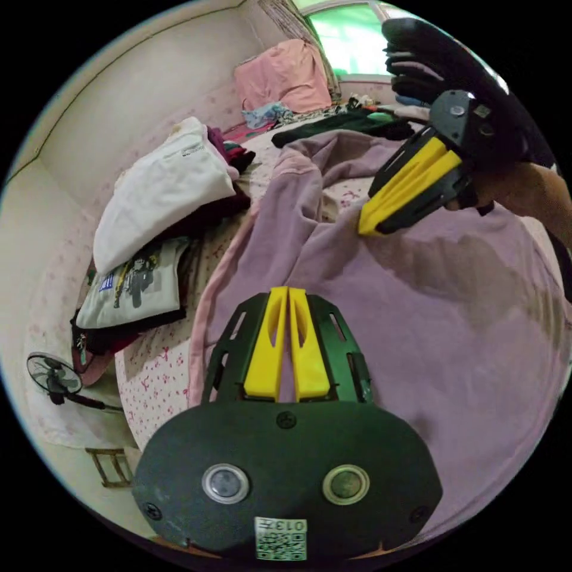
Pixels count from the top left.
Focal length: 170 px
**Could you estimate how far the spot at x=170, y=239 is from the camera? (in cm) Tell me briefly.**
The spot at x=170, y=239 is at a depth of 24.5 centimetres.

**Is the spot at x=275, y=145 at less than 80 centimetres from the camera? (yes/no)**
yes

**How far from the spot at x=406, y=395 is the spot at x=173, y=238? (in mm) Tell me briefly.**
Straight-line distance, the spot at x=173, y=238 to the spot at x=406, y=395: 393 millimetres.

